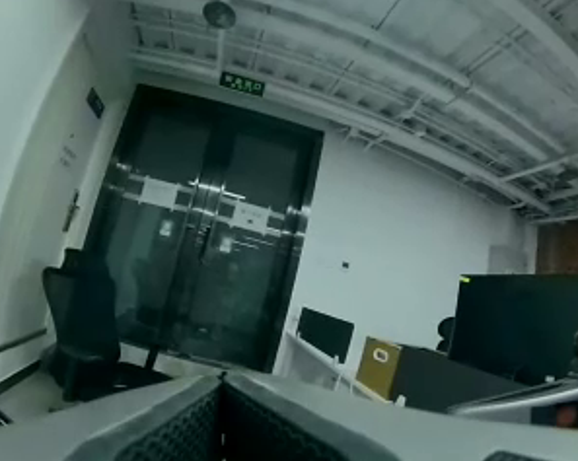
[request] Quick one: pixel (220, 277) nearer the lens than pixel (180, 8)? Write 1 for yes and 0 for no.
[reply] 0
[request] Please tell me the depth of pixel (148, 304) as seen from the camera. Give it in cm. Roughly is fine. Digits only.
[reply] 234
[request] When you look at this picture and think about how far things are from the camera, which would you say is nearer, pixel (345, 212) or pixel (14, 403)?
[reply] pixel (14, 403)
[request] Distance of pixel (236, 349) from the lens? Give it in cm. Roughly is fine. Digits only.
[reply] 253
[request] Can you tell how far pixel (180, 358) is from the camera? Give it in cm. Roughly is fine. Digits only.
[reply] 232
